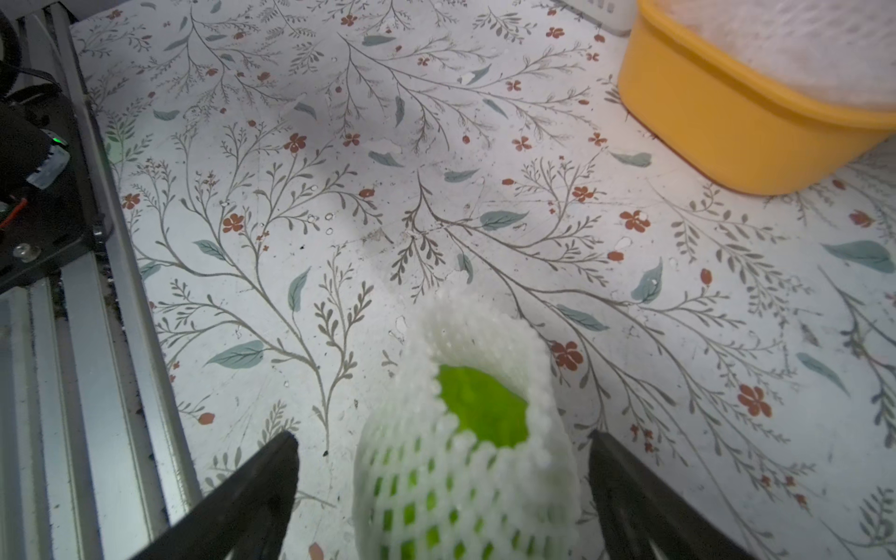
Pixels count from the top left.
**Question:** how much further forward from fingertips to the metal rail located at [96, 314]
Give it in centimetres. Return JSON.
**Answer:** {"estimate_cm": 10.4}

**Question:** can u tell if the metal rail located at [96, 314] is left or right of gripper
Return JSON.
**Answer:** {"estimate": "left"}

